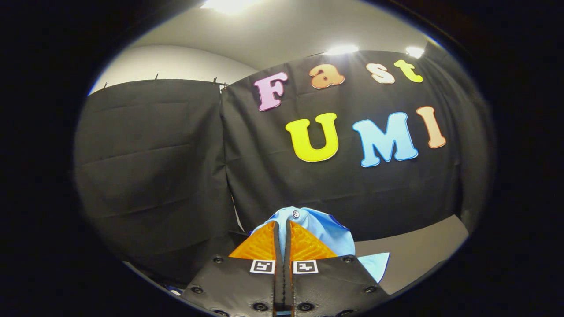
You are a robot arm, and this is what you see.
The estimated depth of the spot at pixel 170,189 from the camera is 64.3 centimetres.
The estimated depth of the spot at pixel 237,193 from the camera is 92.4 centimetres.
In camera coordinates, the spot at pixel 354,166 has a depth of 77.0 centimetres.
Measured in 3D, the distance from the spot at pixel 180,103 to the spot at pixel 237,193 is 87.8 centimetres.
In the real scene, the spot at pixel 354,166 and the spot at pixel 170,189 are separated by 110.6 centimetres, point to point.
